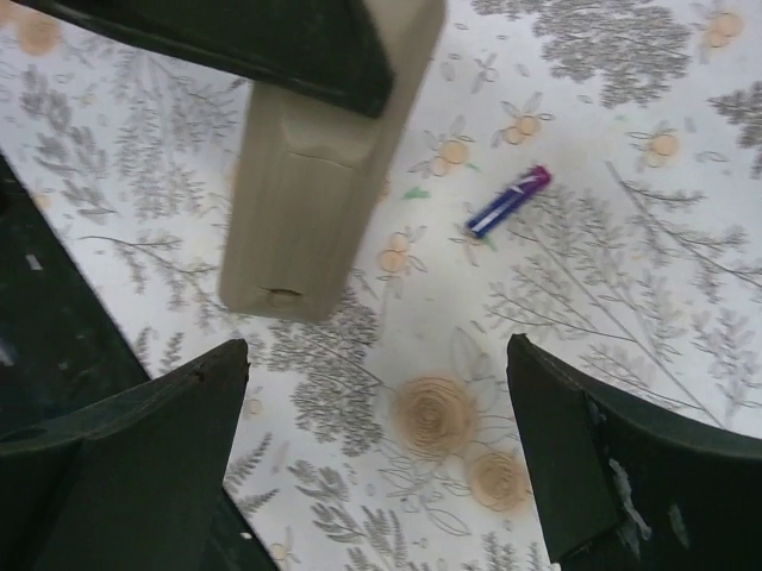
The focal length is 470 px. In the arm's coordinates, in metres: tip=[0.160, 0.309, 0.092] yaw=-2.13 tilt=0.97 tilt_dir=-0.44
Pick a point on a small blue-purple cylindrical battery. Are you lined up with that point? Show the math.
Small blue-purple cylindrical battery: at (536, 179)
Where the gripper would land if lowered vertically: (408, 345)
Offset right in the image ≈ 0.059 m
Offset up in the image ≈ 0.075 m
Image right, in the arm's axes = (cos(yaw), sin(yaw)) = (cos(-2.13), sin(-2.13)) = (-0.531, -0.848)
Image up, in the arm's axes = (-sin(yaw), cos(yaw)) = (0.848, -0.531)
Move = offset right × image right + offset up × image up = 0.059 × (-0.531, -0.848) + 0.075 × (0.848, -0.531) = (0.032, -0.090) m
New position = tip + move = (0.160, 0.309) + (0.032, -0.090) = (0.192, 0.219) m
Distance to move = √(0.032² + (-0.090)²) = 0.096 m
Lined up (within 0.02 m)? 0.096 ≥ 0.02, so no
